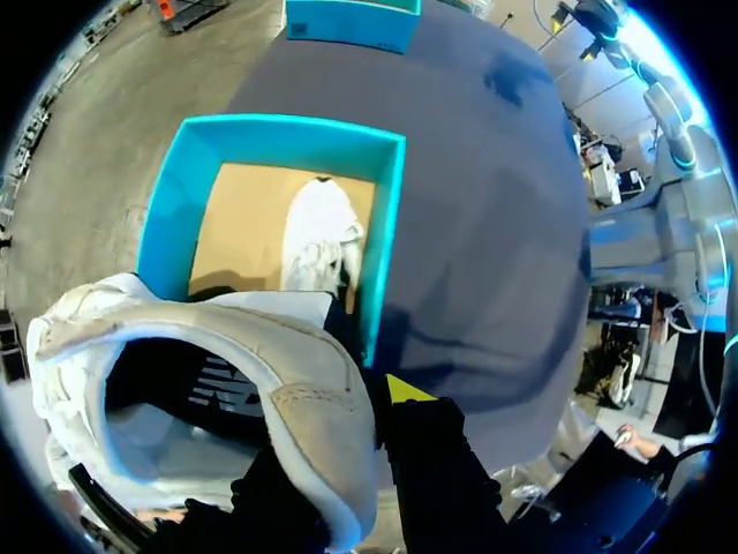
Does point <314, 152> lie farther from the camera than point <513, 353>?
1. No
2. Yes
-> 1
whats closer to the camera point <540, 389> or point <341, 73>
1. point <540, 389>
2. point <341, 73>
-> 2
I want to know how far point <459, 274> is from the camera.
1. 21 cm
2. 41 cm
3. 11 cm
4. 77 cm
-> 2
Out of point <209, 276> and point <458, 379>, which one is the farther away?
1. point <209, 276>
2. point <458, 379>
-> 2
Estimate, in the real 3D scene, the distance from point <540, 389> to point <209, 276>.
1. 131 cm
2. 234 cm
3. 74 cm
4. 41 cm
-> 3
